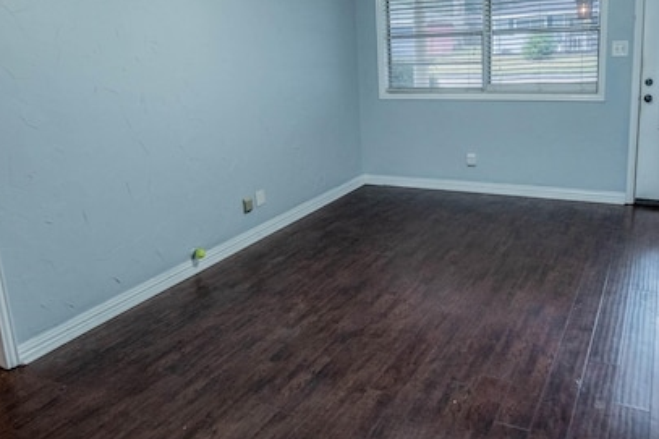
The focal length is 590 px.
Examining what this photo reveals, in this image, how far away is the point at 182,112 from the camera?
151 inches

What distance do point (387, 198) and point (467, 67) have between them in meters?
1.45

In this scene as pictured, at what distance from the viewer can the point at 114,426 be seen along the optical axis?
2568 mm

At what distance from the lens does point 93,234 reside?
3.37 metres

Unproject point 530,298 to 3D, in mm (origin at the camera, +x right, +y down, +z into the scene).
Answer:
(1170, 458, 3431)

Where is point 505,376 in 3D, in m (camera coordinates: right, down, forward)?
(0.81, 0.71, 2.71)

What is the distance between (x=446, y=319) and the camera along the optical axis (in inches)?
128

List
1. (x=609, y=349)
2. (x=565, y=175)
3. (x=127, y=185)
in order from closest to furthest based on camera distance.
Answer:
(x=609, y=349), (x=127, y=185), (x=565, y=175)

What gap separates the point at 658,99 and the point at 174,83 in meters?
3.82

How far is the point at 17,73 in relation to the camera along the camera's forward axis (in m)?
2.88

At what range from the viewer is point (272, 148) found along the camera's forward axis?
15.5 ft

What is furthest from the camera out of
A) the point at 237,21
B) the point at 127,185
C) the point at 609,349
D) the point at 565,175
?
the point at 565,175

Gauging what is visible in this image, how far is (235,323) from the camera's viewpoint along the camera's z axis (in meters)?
3.39

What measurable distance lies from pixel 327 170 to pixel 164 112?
211 centimetres

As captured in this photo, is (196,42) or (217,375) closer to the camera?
(217,375)

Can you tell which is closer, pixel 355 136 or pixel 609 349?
pixel 609 349

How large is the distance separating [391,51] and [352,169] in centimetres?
125

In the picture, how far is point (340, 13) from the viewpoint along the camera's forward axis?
5.49m

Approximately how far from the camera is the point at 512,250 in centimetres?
418

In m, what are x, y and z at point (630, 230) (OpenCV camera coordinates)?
(2.29, 0.08, 4.41)

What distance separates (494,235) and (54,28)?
127 inches

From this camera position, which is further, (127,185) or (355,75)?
(355,75)

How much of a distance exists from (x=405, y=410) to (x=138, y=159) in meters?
2.15
